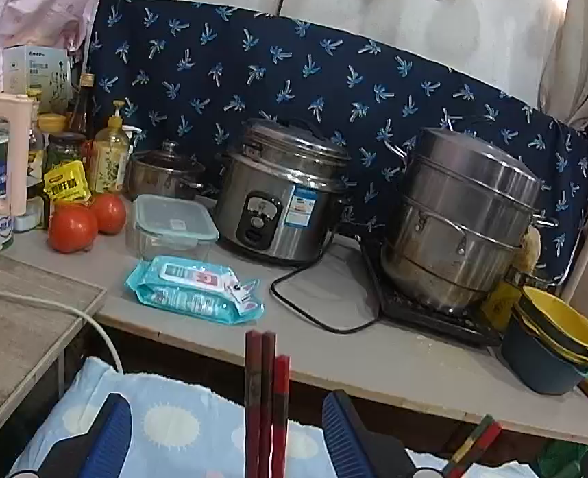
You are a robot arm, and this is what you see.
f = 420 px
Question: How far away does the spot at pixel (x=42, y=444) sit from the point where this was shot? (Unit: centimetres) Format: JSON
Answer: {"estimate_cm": 30.7}

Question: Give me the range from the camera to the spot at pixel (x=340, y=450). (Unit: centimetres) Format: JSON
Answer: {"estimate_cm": 10.1}

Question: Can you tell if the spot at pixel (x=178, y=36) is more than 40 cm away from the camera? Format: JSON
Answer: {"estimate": true}

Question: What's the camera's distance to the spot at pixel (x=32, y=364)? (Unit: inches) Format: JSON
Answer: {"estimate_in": 13.7}

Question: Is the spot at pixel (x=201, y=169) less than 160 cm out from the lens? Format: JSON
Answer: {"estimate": true}

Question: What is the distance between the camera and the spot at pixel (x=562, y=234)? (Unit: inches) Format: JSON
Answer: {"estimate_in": 38.6}

